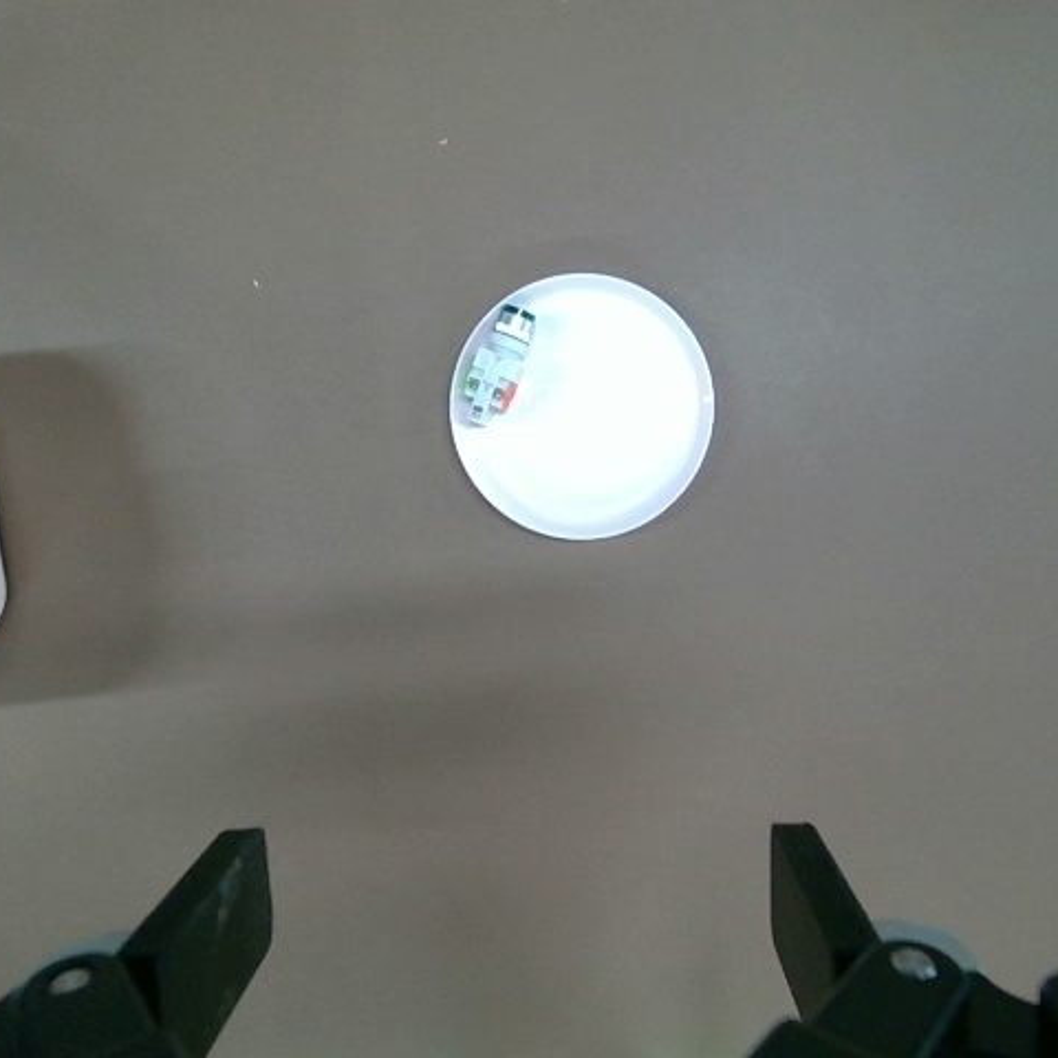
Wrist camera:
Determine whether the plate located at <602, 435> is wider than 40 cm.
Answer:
no
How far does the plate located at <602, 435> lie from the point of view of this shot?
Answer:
0.611 m
